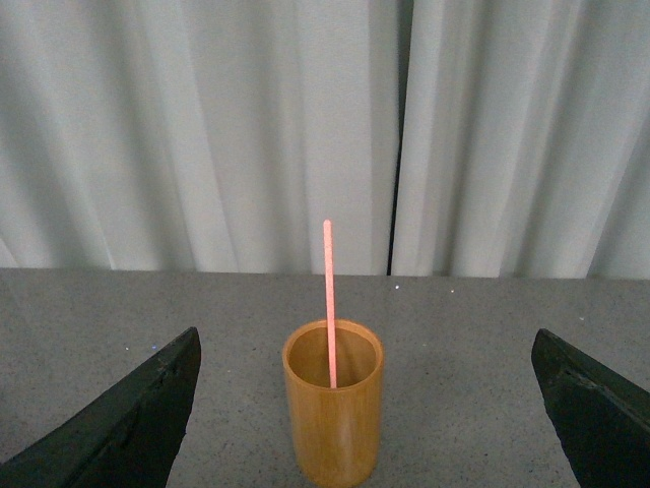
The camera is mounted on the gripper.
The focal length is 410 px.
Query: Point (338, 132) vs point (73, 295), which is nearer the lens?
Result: Point (338, 132)
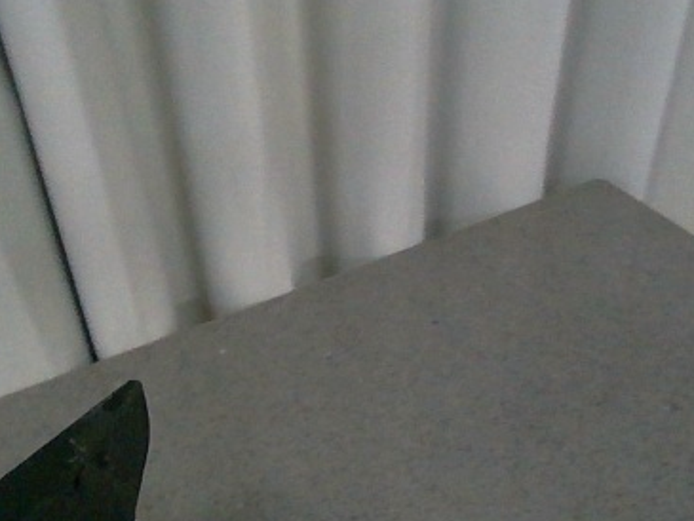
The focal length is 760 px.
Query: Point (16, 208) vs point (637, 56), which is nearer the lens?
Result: Point (16, 208)
